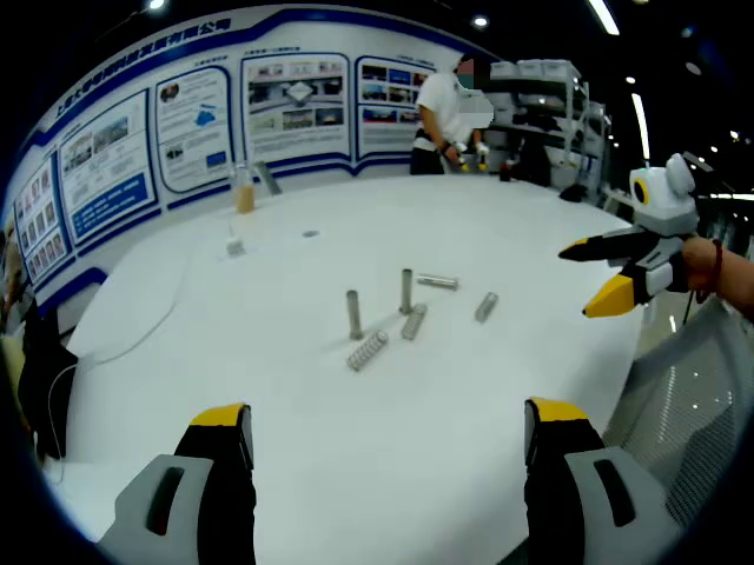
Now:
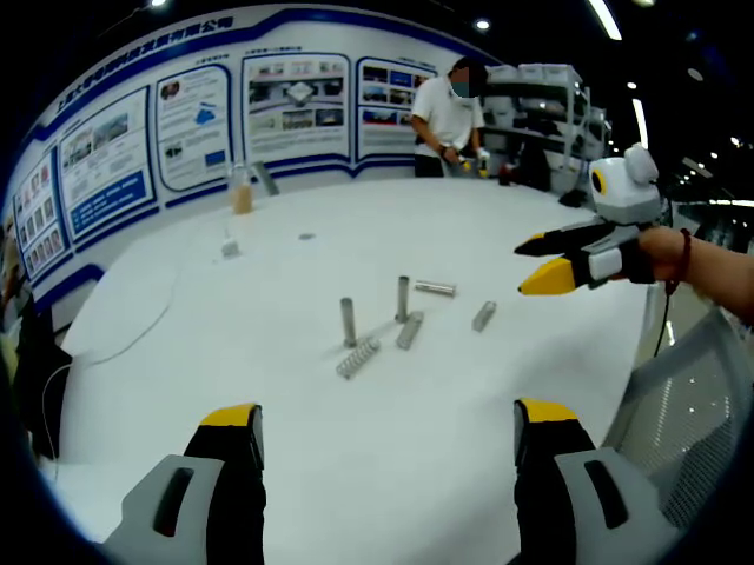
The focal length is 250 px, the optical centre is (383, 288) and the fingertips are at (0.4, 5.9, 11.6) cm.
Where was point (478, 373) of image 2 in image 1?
[482, 366]
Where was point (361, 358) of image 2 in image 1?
[370, 352]
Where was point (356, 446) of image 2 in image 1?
[364, 437]
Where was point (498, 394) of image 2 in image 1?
[502, 386]
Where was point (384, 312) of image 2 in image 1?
[389, 305]
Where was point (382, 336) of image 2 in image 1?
[388, 328]
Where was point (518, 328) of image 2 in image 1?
[522, 320]
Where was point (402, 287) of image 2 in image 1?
[405, 280]
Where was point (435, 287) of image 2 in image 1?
[437, 280]
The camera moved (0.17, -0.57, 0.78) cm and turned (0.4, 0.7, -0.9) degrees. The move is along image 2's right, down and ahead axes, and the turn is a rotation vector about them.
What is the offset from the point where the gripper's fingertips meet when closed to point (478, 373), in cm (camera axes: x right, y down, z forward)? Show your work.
Match in image 1: (482, 366)
Lens distortion: small
Corrected for the turn = (482, 366) rotated by (-0.4, -0.7, 0.9) degrees = (477, 369)
Disparity in y = 369 − 373 = -4 px, too small to triangulate
Depth ≈ 22.9 cm
Right of the camera ≈ 9.6 cm
Down from the camera ≈ 8.6 cm
Offset = (right, down, depth) − fingertips = (9.6, 8.6, 22.9) − (0.4, 5.9, 11.6) = (9.2, 2.7, 11.3) cm
Would the fingertips close on that exact spot? no
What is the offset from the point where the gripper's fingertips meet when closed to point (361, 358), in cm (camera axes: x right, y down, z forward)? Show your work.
Match in image 1: (370, 352)
Lens distortion: small
Corrected for the turn = (370, 352) rotated by (-0.4, -0.7, 0.9) degrees = (366, 354)
Disparity in x = 366 − 361 = 5 px, too small to triangulate
Depth ≈ 24.6 cm
Right of the camera ≈ -2.2 cm
Down from the camera ≈ 7.1 cm
Offset = (right, down, depth) − fingertips = (-2.2, 7.1, 24.6) − (0.4, 5.9, 11.6) = (-2.6, 1.2, 13.0) cm
Would the fingertips close on that exact spot? no
